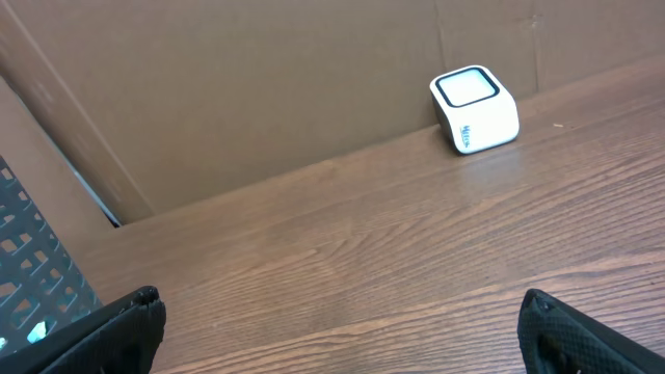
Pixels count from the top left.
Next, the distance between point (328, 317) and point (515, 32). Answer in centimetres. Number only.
52.8
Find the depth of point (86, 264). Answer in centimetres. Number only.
59.4
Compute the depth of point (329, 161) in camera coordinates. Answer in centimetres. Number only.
62.4
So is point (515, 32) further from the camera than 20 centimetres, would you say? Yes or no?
Yes.
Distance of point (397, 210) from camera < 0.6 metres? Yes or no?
Yes.
